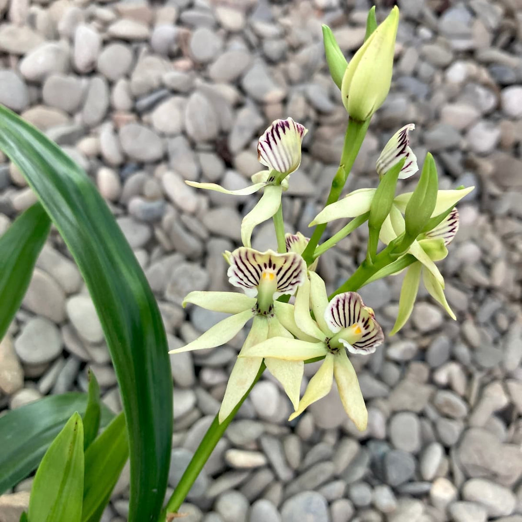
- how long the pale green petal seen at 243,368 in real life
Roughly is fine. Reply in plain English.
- I'd put the pale green petal seen at 243,368 at 4 cm.
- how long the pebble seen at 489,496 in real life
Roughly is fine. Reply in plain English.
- I'd put the pebble seen at 489,496 at 3 cm.
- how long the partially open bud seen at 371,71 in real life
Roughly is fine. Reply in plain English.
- I'd put the partially open bud seen at 371,71 at 4 cm.
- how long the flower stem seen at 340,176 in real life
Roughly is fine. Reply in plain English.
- I'd put the flower stem seen at 340,176 at 5 cm.
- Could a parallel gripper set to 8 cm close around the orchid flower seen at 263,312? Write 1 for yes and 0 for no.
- 1
